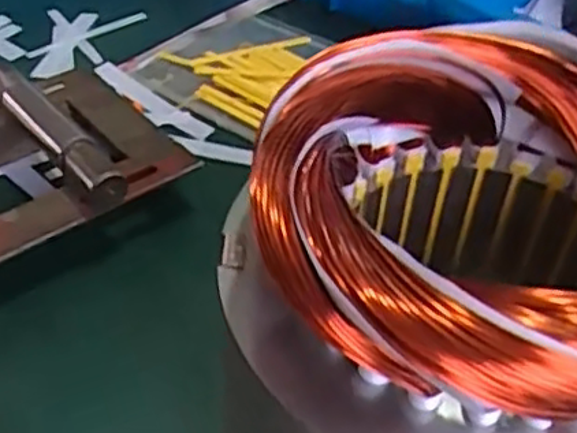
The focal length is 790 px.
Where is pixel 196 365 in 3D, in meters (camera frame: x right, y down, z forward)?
(-0.045, 0.073, 0.383)

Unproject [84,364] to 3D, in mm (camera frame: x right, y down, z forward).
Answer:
(-101, 73, 379)

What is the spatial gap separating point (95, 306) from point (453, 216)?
20.4cm

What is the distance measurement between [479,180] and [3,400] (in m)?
0.237

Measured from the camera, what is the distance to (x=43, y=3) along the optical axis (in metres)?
0.623

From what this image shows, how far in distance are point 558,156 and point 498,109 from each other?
0.079ft

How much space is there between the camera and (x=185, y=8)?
604 mm

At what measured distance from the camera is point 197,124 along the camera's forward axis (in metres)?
0.524

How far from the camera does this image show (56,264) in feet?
1.391

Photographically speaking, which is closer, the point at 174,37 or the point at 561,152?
the point at 561,152

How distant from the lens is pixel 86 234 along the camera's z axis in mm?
434

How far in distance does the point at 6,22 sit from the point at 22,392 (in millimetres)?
340

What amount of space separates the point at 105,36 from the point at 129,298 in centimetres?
25.6

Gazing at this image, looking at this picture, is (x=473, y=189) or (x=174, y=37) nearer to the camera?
(x=473, y=189)

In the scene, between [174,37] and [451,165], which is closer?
[451,165]

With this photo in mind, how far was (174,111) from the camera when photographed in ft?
1.706

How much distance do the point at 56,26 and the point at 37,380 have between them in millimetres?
320

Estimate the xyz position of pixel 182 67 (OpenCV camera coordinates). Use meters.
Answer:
(-0.074, -0.103, 0.556)

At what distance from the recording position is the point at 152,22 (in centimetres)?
60.0

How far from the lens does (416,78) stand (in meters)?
0.235

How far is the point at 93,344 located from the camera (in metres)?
0.388
